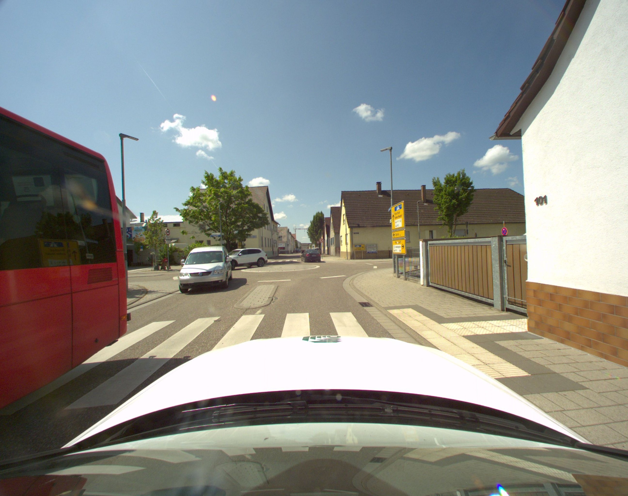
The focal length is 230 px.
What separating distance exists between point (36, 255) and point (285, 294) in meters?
5.88

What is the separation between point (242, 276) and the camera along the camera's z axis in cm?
1370

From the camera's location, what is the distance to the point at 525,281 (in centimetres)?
390

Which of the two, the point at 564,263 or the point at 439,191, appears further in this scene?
the point at 439,191

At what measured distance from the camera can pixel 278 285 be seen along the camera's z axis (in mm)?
9640

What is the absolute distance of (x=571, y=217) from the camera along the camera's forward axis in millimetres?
3229

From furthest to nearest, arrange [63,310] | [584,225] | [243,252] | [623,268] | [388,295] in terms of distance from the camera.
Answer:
1. [243,252]
2. [388,295]
3. [584,225]
4. [623,268]
5. [63,310]

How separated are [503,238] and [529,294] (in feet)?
5.37

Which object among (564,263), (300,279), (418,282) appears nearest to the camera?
(564,263)

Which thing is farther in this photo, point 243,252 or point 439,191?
point 439,191

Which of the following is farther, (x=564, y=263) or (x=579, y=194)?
(x=564, y=263)

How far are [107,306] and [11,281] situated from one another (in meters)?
1.08

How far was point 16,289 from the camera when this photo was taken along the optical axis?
2.09 m

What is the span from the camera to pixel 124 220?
11.4 ft

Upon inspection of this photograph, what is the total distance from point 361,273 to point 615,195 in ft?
34.5

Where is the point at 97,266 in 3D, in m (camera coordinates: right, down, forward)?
(-2.75, 0.24, 2.92)

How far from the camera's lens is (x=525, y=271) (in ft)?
12.8

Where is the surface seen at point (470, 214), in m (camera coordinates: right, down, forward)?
(19.00, -4.01, 29.43)

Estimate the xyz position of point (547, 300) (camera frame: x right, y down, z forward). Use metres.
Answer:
(3.47, 0.80, 3.56)

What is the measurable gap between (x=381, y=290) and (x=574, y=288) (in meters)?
5.03

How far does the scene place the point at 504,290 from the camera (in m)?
5.12

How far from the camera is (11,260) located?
205cm

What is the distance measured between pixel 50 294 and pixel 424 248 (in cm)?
889
